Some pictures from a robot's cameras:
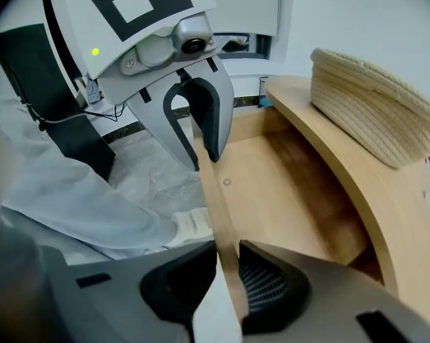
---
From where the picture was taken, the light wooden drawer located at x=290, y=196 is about 6.4 inches away.
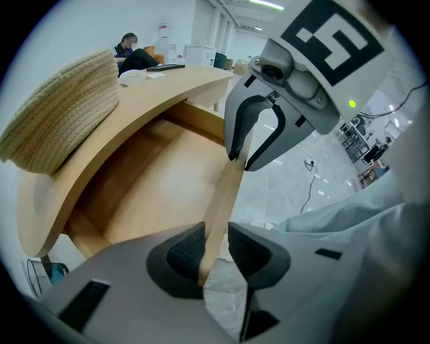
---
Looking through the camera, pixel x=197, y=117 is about 8.9 inches away.
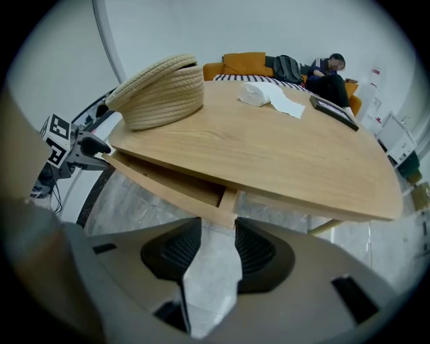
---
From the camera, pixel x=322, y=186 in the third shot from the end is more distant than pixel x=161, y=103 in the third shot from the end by 2.4 inches.
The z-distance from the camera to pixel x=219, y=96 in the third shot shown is 9.0 inches.
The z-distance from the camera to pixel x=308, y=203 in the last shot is 2.8 inches.
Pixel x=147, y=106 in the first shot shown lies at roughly 3.7 inches from the camera.
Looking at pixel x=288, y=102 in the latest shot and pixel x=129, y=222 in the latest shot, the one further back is pixel x=129, y=222 in the latest shot.
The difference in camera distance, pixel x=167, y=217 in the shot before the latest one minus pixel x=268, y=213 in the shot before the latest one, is -15.0 inches.
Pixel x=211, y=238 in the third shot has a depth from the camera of 16.8 inches.
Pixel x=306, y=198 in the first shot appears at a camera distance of 6.1 inches.
